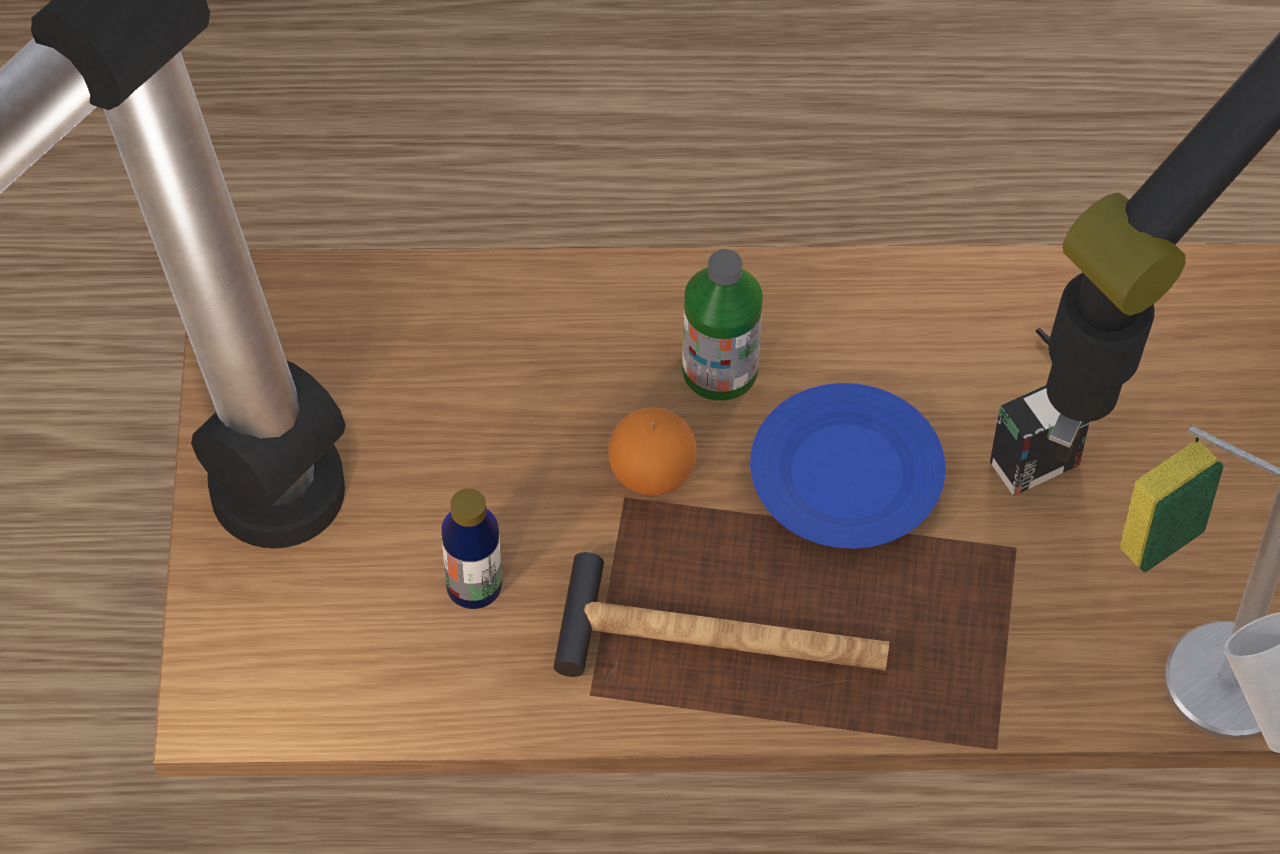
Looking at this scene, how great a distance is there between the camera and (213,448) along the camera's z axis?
2.81 meters

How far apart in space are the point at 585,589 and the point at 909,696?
0.965ft

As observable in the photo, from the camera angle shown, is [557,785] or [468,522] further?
[557,785]

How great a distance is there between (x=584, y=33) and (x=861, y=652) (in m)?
1.68

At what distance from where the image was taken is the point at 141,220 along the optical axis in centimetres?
413.8

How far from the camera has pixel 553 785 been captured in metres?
3.71

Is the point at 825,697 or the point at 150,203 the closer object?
the point at 150,203

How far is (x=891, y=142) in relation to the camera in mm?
4214

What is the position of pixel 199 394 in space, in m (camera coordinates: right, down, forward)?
(-0.400, -0.030, 2.980)

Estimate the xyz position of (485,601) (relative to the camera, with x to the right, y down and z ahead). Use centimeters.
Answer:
(-13.5, 15.2, 285.4)

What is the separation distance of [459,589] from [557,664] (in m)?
0.11

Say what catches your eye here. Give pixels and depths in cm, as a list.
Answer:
- plate (847,465): 293.8 cm
- box (1030,443): 285.9 cm

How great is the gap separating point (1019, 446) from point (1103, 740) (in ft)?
0.88

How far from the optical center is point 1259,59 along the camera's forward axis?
95.76 inches

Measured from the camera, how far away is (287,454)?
9.195 feet

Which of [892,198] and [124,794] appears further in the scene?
[892,198]

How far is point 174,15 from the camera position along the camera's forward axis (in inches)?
96.14

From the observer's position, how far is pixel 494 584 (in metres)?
2.84
